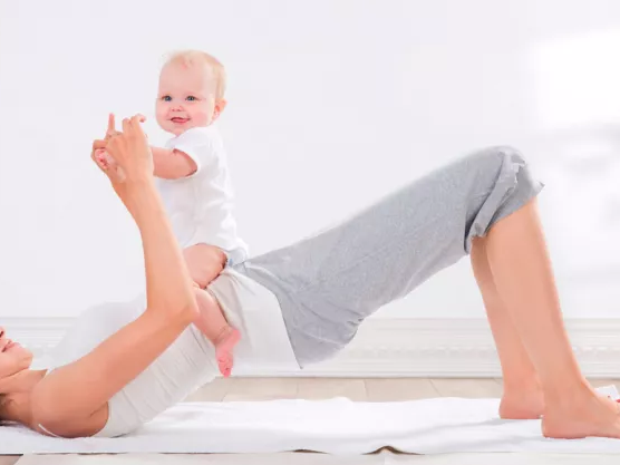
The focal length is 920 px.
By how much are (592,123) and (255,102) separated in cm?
152

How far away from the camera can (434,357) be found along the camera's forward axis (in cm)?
414

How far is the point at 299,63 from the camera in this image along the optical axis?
165 inches

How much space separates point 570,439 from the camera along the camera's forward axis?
6.89 ft

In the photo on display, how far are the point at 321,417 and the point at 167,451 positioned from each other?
0.65m

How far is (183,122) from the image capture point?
248 centimetres

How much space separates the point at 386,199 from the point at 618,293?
2.32 metres

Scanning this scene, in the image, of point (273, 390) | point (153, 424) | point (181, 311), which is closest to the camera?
point (181, 311)

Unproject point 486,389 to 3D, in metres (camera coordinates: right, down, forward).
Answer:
(0.69, 0.61, 3.63)

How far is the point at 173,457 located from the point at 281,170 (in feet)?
7.63

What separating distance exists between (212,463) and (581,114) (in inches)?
112

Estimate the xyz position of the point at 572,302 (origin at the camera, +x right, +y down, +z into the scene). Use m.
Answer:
(1.17, 0.31, 4.15)

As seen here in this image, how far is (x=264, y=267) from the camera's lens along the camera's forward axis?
2202 millimetres

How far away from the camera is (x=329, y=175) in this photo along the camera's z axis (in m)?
4.17

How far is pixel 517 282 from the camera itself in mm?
2084

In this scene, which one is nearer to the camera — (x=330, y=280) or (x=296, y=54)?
(x=330, y=280)

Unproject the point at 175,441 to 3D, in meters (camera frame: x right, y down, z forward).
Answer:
(-0.31, 0.49, 2.14)

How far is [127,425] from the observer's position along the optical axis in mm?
2188

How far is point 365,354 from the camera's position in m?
4.16

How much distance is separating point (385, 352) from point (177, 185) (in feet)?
6.69

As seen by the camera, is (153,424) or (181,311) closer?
(181,311)

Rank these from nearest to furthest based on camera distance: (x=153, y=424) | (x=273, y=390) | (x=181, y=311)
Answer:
(x=181, y=311) < (x=153, y=424) < (x=273, y=390)

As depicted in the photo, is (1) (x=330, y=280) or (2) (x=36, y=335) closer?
(1) (x=330, y=280)
